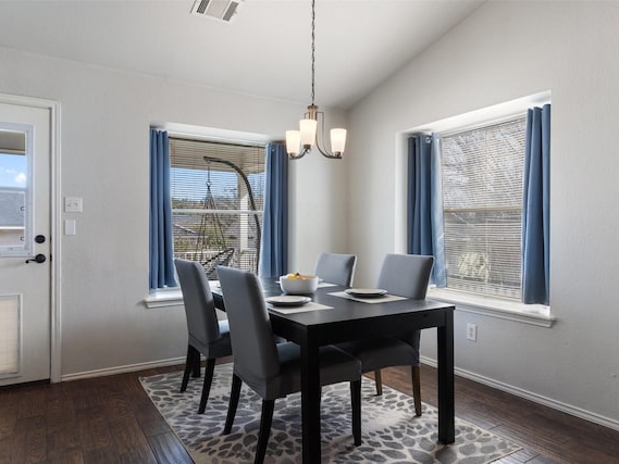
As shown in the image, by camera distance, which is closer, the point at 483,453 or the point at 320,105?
the point at 483,453

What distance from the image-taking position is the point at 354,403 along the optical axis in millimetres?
2306

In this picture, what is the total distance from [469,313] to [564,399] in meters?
0.80

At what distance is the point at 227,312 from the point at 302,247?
1.97 metres

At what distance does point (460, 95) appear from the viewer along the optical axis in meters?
3.27

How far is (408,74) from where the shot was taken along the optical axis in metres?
3.69

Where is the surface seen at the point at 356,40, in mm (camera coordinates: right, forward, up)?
(354, 3329, 1453)

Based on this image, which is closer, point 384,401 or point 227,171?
point 384,401

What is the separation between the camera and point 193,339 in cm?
281

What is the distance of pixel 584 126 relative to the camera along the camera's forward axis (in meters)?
2.55

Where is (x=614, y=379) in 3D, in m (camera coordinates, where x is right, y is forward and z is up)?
(1.67, 2.43, -0.81)

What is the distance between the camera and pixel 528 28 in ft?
9.33

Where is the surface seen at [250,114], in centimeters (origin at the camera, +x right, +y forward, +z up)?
(-52, 388, 104)

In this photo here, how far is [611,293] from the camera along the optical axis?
8.03 feet

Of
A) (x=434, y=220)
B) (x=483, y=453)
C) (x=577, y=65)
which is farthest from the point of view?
(x=434, y=220)

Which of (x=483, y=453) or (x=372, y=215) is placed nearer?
(x=483, y=453)

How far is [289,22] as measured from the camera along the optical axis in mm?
3056

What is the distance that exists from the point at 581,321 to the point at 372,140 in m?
2.27

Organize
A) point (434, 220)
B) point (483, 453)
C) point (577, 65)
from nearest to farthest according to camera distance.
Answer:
1. point (483, 453)
2. point (577, 65)
3. point (434, 220)

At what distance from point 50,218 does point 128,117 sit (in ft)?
3.08

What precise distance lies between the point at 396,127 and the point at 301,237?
1.31 metres

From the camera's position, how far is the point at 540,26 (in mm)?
2780

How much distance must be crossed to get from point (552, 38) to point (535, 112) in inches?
17.3
